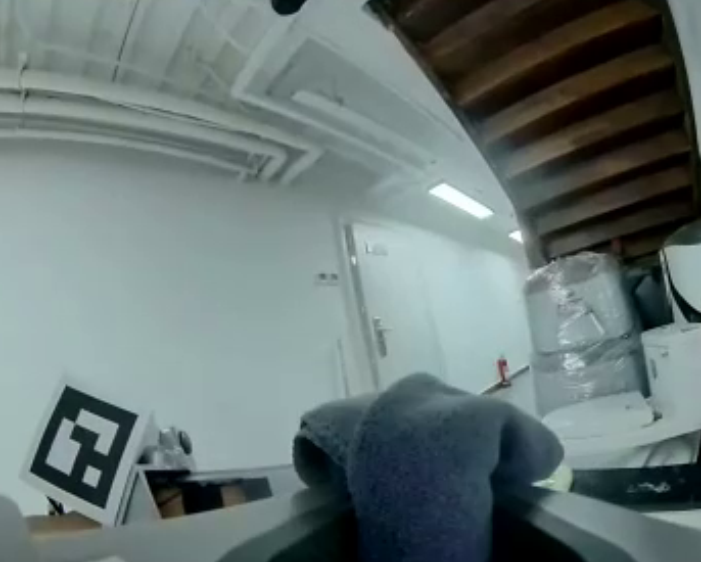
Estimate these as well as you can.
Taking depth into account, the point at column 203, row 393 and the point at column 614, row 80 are 275 cm apart.
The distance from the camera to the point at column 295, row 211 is 245 cm.
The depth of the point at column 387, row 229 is 302 cm.
